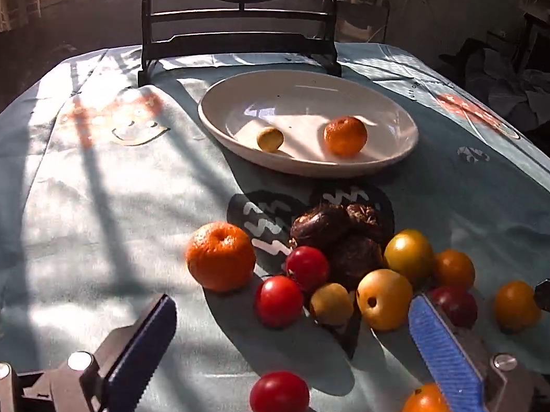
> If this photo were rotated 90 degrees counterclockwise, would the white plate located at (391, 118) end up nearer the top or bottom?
top
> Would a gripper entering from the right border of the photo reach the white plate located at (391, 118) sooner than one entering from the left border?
yes
